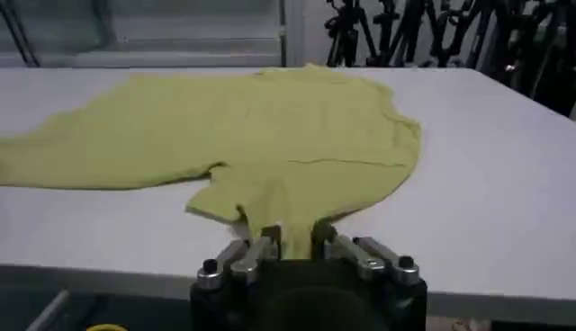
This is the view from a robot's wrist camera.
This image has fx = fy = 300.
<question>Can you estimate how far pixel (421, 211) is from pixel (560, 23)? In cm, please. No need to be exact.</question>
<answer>136 cm</answer>
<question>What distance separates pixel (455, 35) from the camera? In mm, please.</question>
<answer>1300 mm</answer>
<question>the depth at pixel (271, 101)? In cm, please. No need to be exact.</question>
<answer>45 cm</answer>
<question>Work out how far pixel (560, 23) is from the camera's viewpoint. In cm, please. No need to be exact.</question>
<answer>110 cm</answer>
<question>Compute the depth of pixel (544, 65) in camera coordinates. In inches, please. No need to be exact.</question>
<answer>44 in</answer>
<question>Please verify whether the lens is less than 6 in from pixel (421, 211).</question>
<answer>no</answer>
